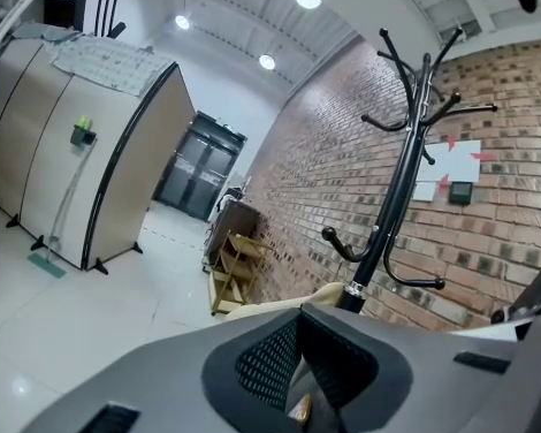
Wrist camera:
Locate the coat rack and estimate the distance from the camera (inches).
(389, 218), 11 in
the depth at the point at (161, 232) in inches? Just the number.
108
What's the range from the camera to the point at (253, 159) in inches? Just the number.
199
